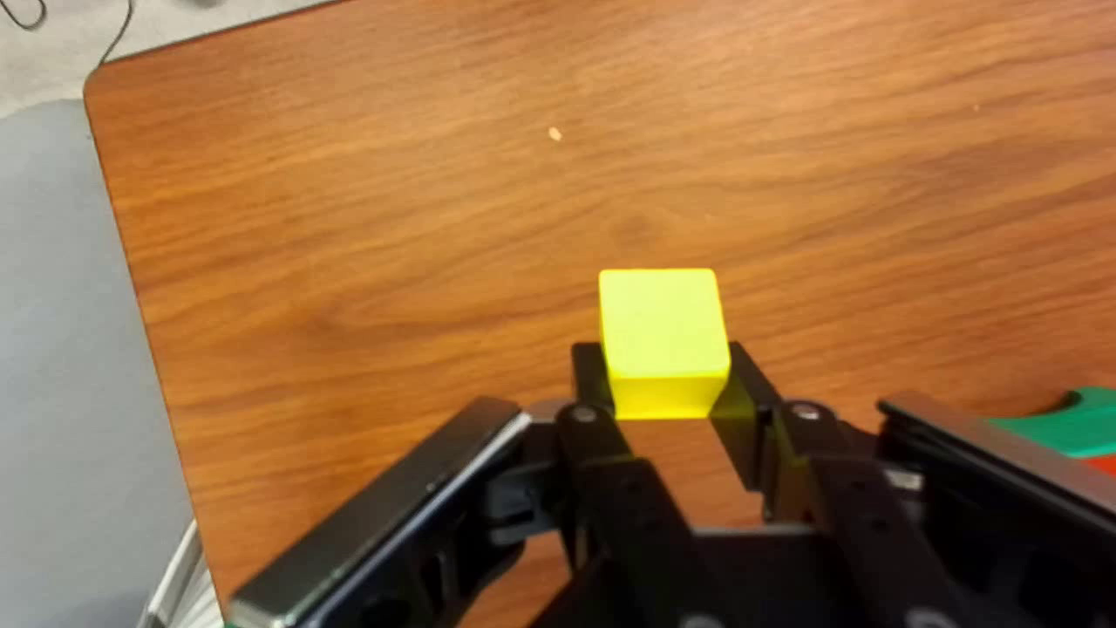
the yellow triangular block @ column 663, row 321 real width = 0.03 m
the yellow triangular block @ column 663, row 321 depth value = 0.16 m
